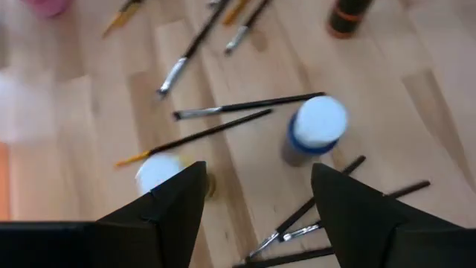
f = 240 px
For the yellow bottle at (160, 173) to get to the blue bottle at (312, 129), it must be dragged across the image to the right.
The vertical direction in the picture that takes the blue bottle at (312, 129) to the yellow bottle at (160, 173) is down.
